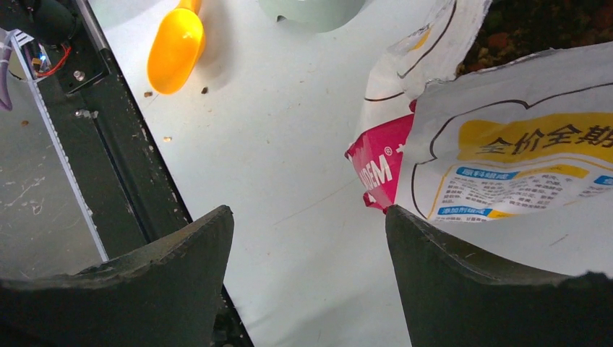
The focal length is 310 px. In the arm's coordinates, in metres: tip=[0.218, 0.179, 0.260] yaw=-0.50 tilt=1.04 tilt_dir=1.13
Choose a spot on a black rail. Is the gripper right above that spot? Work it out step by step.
Black rail: at (123, 152)
Spot straight below the gripper: (330, 217)
Gap right in the picture ≈ -0.290 m
Gap up in the picture ≈ 0.095 m
Picture right, in the arm's axes = (cos(yaw), sin(yaw)) = (cos(-0.50), sin(-0.50)) = (0.878, -0.479)
Picture up, in the arm's axes = (-sin(yaw), cos(yaw)) = (0.479, 0.878)
Move = gap right × picture right + gap up × picture up = -0.290 × (0.878, -0.479) + 0.095 × (0.479, 0.878) = (-0.209, 0.222) m
Goal = tip + move = (0.218, 0.179) + (-0.209, 0.222) = (0.009, 0.401) m
Length of the move = √((-0.209)² + 0.222²) = 0.305 m
Lined up (within 0.02 m)? 0.305 ≥ 0.02, so no
